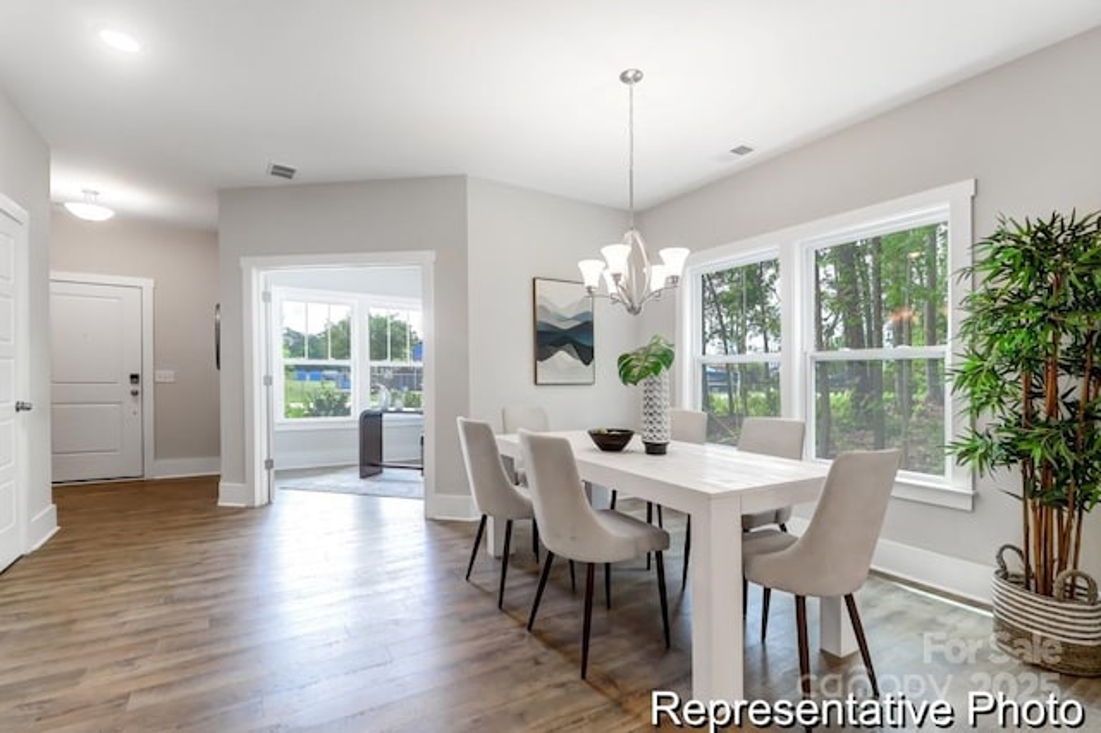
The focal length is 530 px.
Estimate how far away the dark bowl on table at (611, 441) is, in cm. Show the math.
Edges: (588, 433), (634, 433)
Physical size ≈ 22.8 cm
Size in pixels = 634 - 588 = 46 px
Distance from the camera = focal length × physical size / size in pixels = 530 × 22.8 / 46 = 262.7 cm
